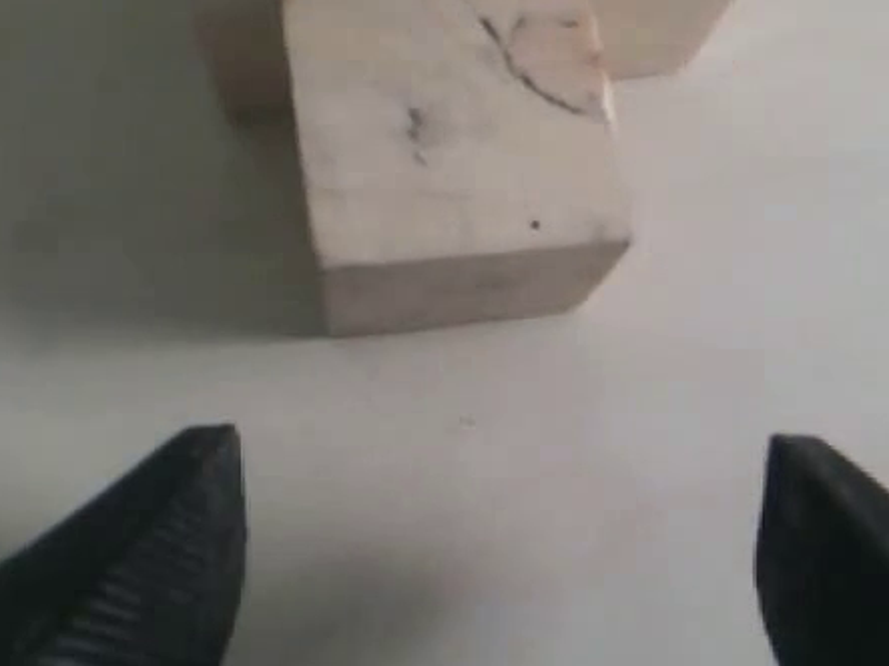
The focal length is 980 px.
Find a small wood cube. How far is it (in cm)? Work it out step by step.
Position in the image: (464, 185)
Endpoints: (303, 163), (612, 122)
Apparent size = √((612 − 303)² + (163 − 122)²) = 312 px
True size ≈ 3.8 cm
Distance from the camera = focal length × true size / apparent size = 980 × 3.8 / 312 = 11.9 cm
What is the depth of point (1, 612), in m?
0.07
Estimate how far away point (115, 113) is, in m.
0.16
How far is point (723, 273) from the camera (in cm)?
16.2
